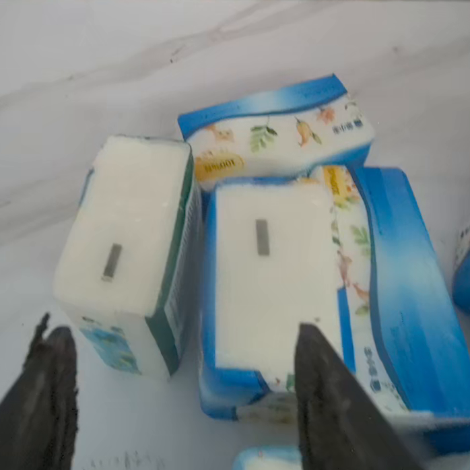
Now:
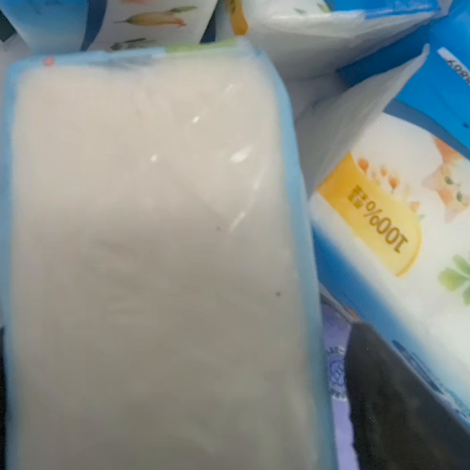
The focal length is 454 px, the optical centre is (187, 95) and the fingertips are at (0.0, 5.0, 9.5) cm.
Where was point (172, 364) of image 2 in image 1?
out of view
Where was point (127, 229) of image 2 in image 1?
out of view
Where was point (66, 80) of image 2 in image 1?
[269, 466]
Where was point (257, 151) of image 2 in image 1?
out of view
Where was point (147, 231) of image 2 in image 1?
out of view
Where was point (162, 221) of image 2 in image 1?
out of view
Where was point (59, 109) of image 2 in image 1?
out of view
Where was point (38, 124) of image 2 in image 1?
out of view
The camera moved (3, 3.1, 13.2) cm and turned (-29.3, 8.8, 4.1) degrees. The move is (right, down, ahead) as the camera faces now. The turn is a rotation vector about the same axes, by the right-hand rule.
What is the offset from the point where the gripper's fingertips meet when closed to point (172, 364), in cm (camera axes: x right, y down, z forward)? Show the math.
Match in image 1: out of view, so can't triangulate
Depth ≈ 7.2 cm
Right of the camera ≈ -0.2 cm
Down from the camera ≈ 4.0 cm
From the fingertips = (right, down, depth) - fingertips = (-0.2, 4.0, 7.2) - (0.0, 5.0, 9.5) = (-0.2, -1.0, -2.3) cm
Is that point where the fingertips would close? no
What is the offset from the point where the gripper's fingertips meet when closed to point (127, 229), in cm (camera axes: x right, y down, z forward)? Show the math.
Match in image 1: out of view, so can't triangulate
Depth ≈ 7.5 cm
Right of the camera = (x - centre x) × depth / focal length = (127 - 187) × 7.5 / 454 = -1.0 cm
Down from the camera = (y - centre y) × depth / focal length = (229 - 95) × 7.5 / 454 = 2.2 cm
From the fingertips = (right, down, depth) - fingertips = (-1.0, 2.2, 7.5) - (0.0, 5.0, 9.5) = (-1.0, -2.8, -2.0) cm
Is that point where the fingertips would close? no
